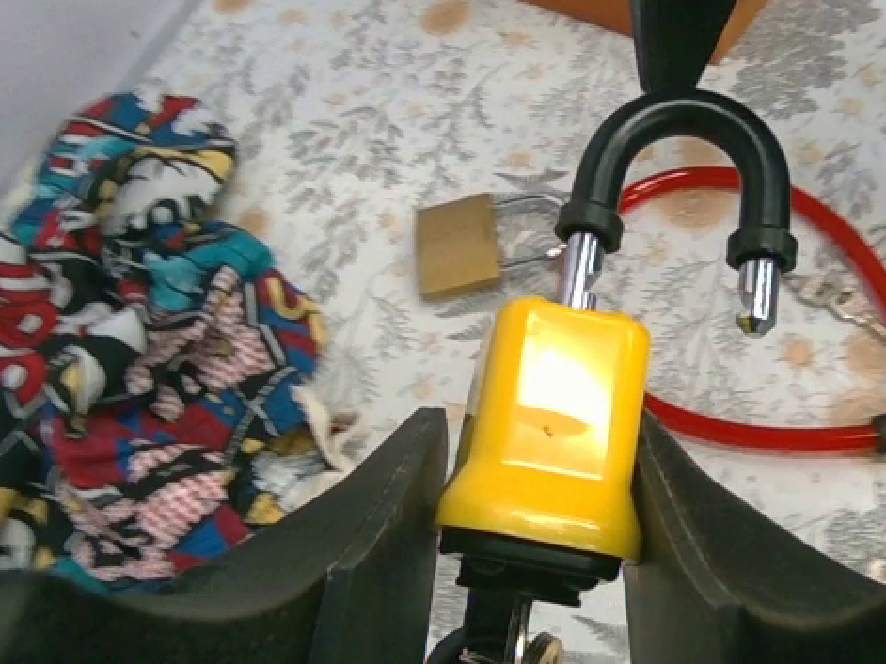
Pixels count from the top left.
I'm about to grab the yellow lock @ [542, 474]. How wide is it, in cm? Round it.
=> Approximately 2 cm.
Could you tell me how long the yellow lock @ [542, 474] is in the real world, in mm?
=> Approximately 33 mm.
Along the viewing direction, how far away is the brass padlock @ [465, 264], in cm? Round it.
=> Approximately 49 cm.
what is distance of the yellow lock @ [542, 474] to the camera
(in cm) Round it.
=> Approximately 11 cm.
